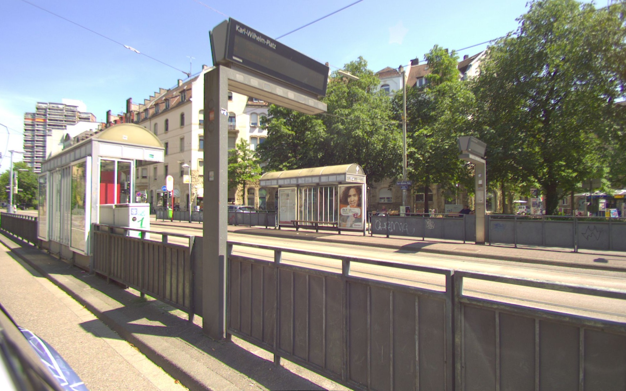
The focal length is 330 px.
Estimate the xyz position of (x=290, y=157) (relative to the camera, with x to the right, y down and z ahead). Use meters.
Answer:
(-1.56, -3.27, 29.83)

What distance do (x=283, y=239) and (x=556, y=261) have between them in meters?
9.02

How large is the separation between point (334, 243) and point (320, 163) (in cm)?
1523

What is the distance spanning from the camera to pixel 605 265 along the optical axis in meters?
7.08

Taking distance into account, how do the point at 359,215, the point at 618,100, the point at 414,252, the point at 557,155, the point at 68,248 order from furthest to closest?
the point at 557,155 → the point at 618,100 → the point at 359,215 → the point at 414,252 → the point at 68,248

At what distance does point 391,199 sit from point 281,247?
40.0 metres

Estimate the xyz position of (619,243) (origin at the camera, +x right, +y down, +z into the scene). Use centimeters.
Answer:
(796, 122, 832)

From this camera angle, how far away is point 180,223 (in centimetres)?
2386

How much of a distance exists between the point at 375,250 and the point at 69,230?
26.4 feet

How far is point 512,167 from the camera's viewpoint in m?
18.1

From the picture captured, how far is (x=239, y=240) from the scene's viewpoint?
13444mm

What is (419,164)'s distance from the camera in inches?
965

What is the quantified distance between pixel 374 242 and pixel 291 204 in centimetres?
608

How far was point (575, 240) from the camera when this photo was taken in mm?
8895

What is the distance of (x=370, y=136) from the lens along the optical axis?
23.2 metres

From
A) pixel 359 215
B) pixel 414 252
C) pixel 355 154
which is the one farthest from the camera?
pixel 355 154

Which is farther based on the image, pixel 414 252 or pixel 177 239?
pixel 177 239

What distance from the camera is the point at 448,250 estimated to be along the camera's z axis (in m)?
9.36

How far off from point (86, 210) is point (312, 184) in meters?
10.3

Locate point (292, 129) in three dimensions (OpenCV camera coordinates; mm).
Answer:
(-1385, -5694, 29394)

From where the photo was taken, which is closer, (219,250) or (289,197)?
(219,250)

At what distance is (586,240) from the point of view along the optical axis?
8.73 metres

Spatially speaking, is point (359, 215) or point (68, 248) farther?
point (359, 215)
